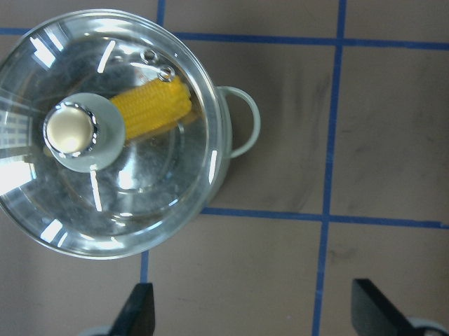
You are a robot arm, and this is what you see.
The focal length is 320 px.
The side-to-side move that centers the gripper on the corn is 3.6 inches to the left.
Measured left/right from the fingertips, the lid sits 6.8 inches to the left.
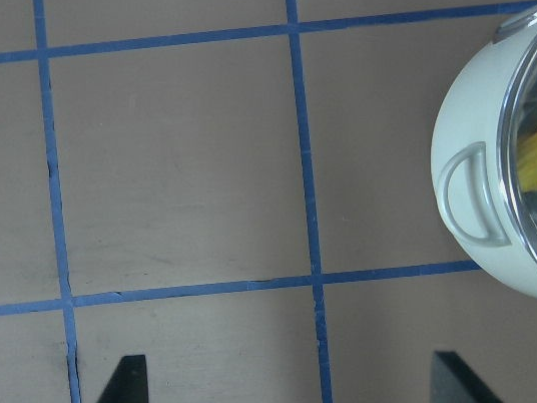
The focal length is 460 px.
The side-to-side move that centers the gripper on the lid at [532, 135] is 8.3 inches to the right.
